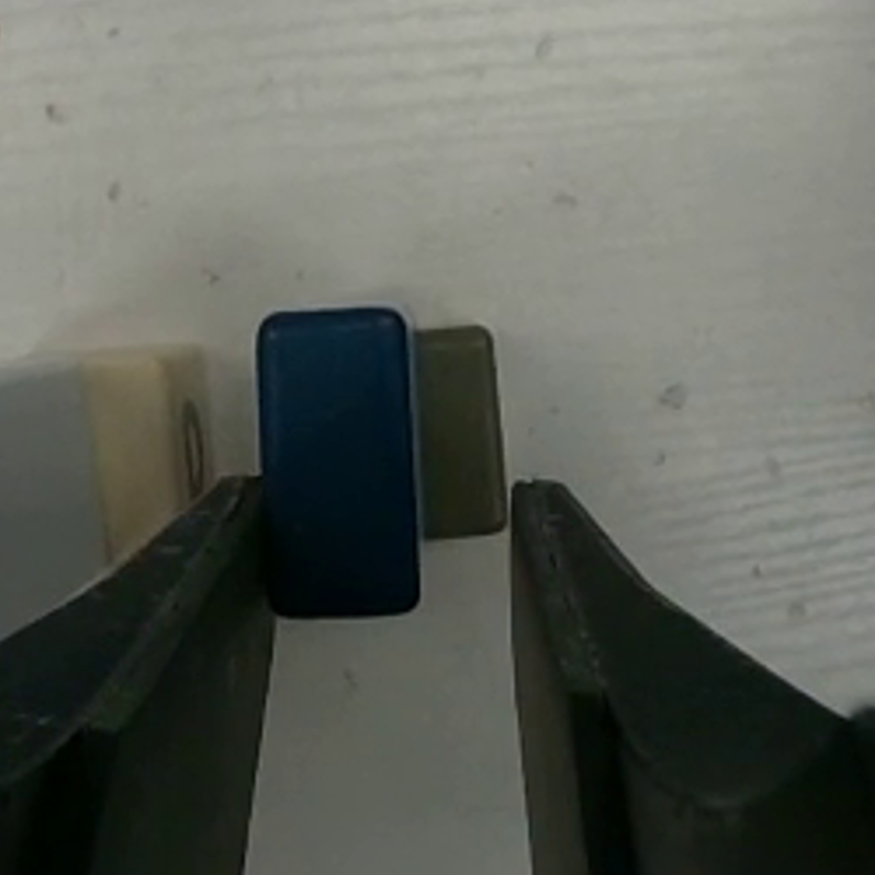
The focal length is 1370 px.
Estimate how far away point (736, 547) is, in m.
0.221
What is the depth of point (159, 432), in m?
0.185
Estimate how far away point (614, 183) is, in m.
0.219
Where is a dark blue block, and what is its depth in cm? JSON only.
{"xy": [334, 369], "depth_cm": 13.5}
